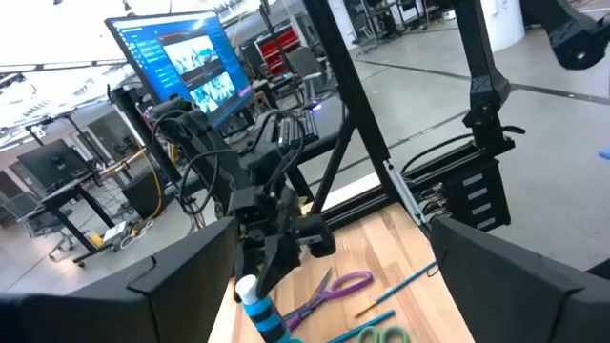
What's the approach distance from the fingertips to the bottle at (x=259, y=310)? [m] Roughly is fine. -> ~0.20 metres
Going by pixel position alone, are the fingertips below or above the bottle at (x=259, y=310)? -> above
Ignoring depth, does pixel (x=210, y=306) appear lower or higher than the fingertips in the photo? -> lower
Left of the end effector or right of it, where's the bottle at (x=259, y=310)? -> left
